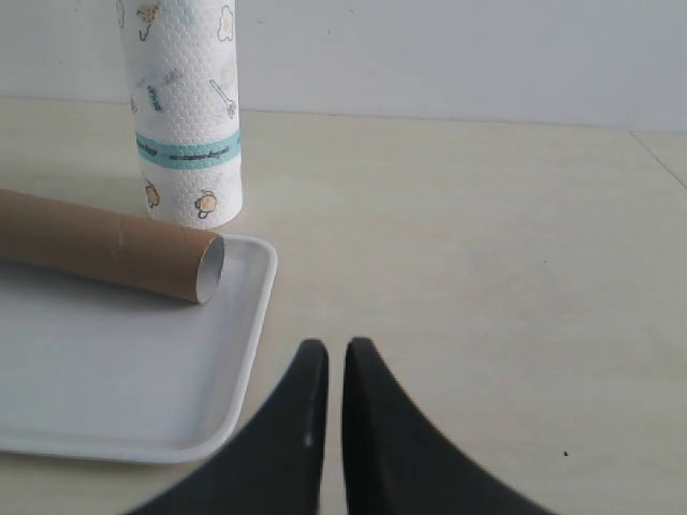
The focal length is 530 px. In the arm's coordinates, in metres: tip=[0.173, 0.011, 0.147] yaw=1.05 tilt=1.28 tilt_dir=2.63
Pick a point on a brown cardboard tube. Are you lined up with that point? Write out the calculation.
Brown cardboard tube: pixel (170, 260)
Spot straight below the gripper: below the picture
Offset right in the picture ≈ -0.110 m
Offset up in the picture ≈ 0.193 m
Picture right, in the arm's axes = (cos(yaw), sin(yaw)) = (cos(1.05), sin(1.05)) = (0.498, 0.867)
Picture up, in the arm's axes = (-sin(yaw), cos(yaw)) = (-0.867, 0.498)
Move = offset right × picture right + offset up × picture up = -0.110 × (0.498, 0.867) + 0.193 × (-0.867, 0.498) = (-0.222, 0.001) m
Goal = tip + move = (0.173, 0.011) + (-0.222, 0.001) = (-0.049, 0.012) m
Length of the move = √((-0.222)² + 0.001²) = 0.222 m
Lined up (within 0.02 m)? 0.222 ≥ 0.02, so no
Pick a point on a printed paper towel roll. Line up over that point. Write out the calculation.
Printed paper towel roll: pixel (177, 42)
Spot straight below the gripper: below the picture
Offset right in the picture ≈ -0.111 m
Offset up in the picture ≈ 0.292 m
Picture right, in the arm's axes = (cos(yaw), sin(yaw)) = (cos(1.05), sin(1.05)) = (0.498, 0.867)
Picture up, in the arm's axes = (-sin(yaw), cos(yaw)) = (-0.867, 0.498)
Move = offset right × picture right + offset up × picture up = -0.111 × (0.498, 0.867) + 0.292 × (-0.867, 0.498) = (-0.308, 0.049) m
Goal = tip + move = (0.173, 0.011) + (-0.308, 0.049) = (-0.135, 0.060) m
Length of the move = √((-0.308)² + 0.049²) = 0.312 m
Lined up before the move (within 0.02 m)? 0.312 ≥ 0.02, so no
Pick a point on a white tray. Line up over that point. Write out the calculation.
White tray: pixel (118, 374)
Spot straight below the gripper: below the picture
Offset right in the picture ≈ -0.130 m
Offset up in the picture ≈ 0.130 m
Picture right, in the arm's axes = (cos(yaw), sin(yaw)) = (cos(1.05), sin(1.05)) = (0.498, 0.867)
Picture up, in the arm's axes = (-sin(yaw), cos(yaw)) = (-0.867, 0.498)
Move = offset right × picture right + offset up × picture up = -0.130 × (0.498, 0.867) + 0.130 × (-0.867, 0.498) = (-0.177, -0.048) m
Goal = tip + move = (0.173, 0.011) + (-0.177, -0.048) = (-0.004, -0.037) m
Length of the move = √((-0.177)² + (-0.048)²) = 0.183 m
Lined up before the move (within 0.02 m)? 0.183 ≥ 0.02, so no
